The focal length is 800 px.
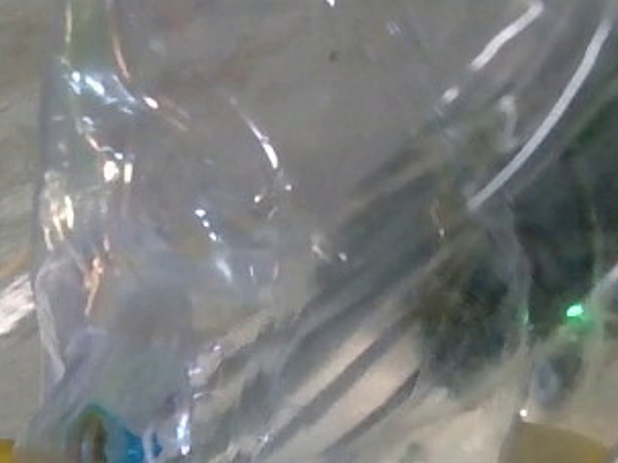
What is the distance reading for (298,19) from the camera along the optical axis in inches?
7.86

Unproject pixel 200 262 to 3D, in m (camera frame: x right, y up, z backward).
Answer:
(-0.026, -0.007, -0.188)

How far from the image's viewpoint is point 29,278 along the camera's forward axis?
0.755ft

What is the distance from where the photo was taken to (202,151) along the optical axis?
189mm

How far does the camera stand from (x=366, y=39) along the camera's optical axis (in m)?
0.21

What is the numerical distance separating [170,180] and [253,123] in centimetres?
2.6

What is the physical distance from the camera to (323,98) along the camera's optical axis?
20.3 cm

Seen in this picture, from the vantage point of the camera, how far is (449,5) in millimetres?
219

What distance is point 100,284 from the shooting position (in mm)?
180

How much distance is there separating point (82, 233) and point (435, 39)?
0.11 meters

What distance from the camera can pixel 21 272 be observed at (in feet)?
0.75

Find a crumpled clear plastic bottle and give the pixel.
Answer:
(364,198)

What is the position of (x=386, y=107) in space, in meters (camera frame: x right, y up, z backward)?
(0.020, 0.033, -0.210)
